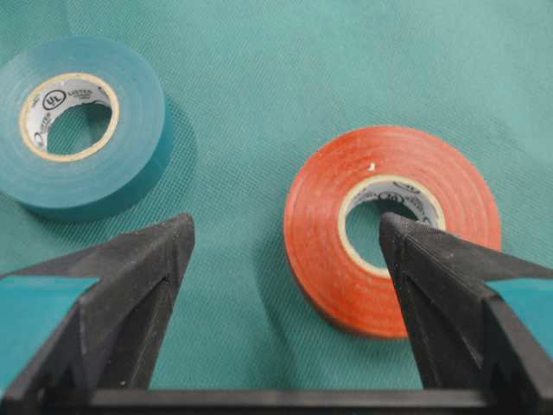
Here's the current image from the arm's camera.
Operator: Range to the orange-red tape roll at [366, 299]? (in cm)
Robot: 17.8 cm
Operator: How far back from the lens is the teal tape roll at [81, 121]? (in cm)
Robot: 22.2 cm
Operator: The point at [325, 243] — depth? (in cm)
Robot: 18.5 cm
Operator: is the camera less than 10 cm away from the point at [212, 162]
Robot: No
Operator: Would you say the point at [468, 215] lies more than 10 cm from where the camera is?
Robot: Yes
